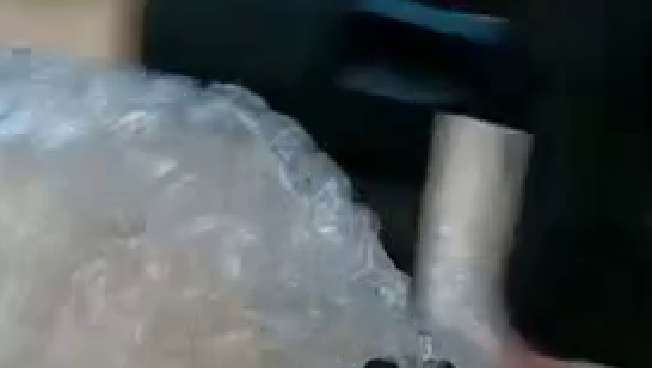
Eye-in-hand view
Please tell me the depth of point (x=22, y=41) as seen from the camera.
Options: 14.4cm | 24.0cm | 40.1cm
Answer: 40.1cm
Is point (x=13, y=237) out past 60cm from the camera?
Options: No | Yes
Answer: No
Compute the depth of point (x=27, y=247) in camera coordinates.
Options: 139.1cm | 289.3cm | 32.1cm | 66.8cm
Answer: 32.1cm
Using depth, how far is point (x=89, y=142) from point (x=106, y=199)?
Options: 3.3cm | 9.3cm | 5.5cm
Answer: 3.3cm
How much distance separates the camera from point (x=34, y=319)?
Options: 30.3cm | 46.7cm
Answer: 30.3cm
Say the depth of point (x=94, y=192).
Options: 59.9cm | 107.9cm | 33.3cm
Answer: 33.3cm
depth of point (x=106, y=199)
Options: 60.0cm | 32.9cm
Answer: 32.9cm
